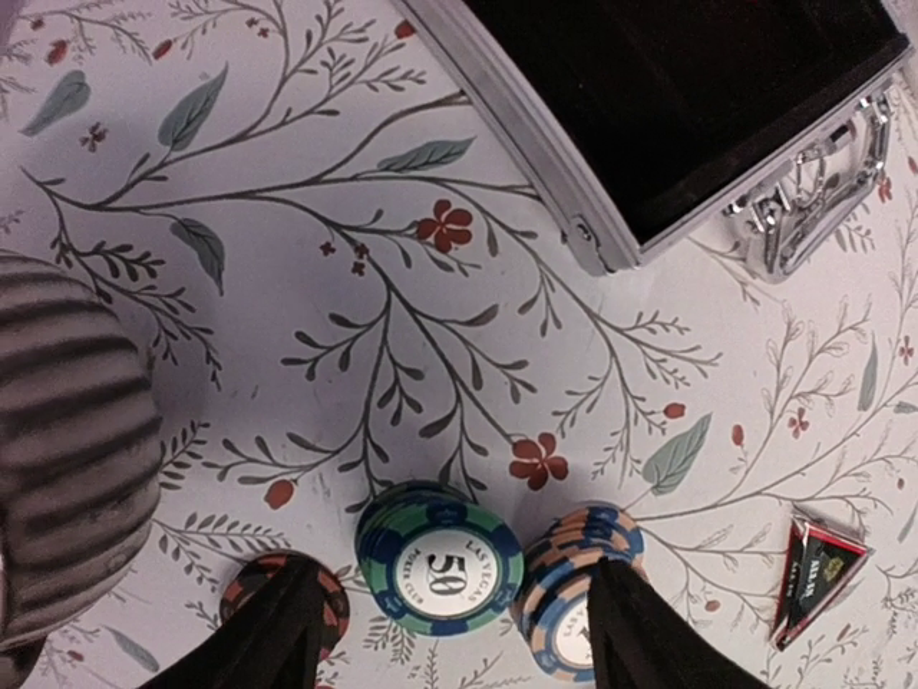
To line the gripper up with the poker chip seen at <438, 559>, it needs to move 5mm left.
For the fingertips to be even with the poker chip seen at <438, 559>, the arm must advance 18mm.
